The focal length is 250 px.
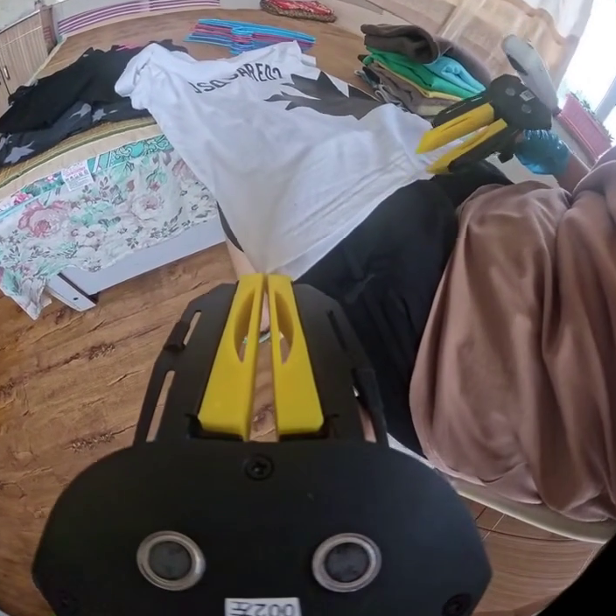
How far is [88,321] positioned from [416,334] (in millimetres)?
896

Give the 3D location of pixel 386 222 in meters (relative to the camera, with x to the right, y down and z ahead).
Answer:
(0.074, -0.076, 0.215)

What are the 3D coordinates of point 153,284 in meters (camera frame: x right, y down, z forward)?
(-0.511, -0.066, 0.715)

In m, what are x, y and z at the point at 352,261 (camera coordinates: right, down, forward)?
(0.039, -0.040, 0.213)

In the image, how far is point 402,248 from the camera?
0.662ft

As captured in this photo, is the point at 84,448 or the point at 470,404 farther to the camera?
the point at 84,448

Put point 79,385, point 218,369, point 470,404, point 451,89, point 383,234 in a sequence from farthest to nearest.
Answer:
point 79,385 > point 451,89 > point 383,234 > point 470,404 > point 218,369

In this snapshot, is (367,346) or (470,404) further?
(367,346)

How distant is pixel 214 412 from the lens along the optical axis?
64 millimetres

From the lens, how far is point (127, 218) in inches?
15.14

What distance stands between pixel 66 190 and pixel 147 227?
0.650 ft

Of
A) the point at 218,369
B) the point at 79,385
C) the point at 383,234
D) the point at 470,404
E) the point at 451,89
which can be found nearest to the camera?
the point at 218,369

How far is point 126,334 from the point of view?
64.1cm

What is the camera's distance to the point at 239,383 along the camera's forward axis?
0.072m

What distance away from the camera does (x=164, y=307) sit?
0.706 m

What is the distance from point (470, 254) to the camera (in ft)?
0.604

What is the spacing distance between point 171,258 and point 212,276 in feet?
0.516

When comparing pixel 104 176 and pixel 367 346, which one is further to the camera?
pixel 104 176

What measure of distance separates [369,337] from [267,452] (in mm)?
168

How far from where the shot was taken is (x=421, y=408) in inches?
7.70

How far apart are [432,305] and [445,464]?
15.2 cm

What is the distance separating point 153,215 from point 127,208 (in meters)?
0.062

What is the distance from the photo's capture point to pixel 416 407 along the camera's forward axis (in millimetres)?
199
